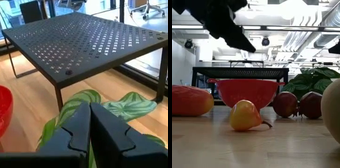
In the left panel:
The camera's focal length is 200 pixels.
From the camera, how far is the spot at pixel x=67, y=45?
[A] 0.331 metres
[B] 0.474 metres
A

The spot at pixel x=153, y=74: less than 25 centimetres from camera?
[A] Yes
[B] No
B

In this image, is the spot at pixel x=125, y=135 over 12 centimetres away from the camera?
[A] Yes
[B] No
B

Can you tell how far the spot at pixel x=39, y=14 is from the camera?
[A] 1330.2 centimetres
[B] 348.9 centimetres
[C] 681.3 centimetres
B

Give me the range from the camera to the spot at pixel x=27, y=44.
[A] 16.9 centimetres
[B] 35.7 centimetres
B

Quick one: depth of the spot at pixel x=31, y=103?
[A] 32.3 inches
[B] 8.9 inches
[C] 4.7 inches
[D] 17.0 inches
D

